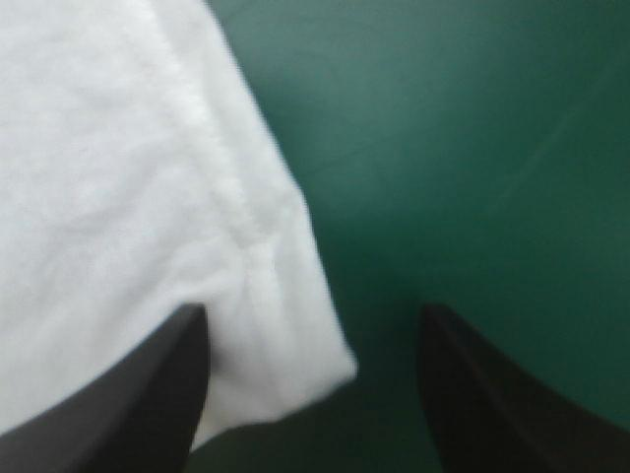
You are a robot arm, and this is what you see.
1. depth of the point at (x=190, y=196)
[1] 24.2 cm
[2] 11.8 cm
2
2. Let me know the depth of the point at (x=624, y=127).
[1] 12.6 cm
[2] 55.6 cm
[3] 26.5 cm
1
3. In this picture, how far from the camera is the point at (x=88, y=327)?
[1] 12.0 cm
[2] 8.0 cm
1
4. Looking at this photo, what's the depth of the point at (x=21, y=265)?
[1] 11.5 cm
[2] 22.0 cm
1
5. If you measured straight from the point at (x=88, y=327) to the point at (x=190, y=196) with a ruler, what would you get?
[1] 18.8 cm
[2] 8.8 cm
[3] 4.1 cm
3
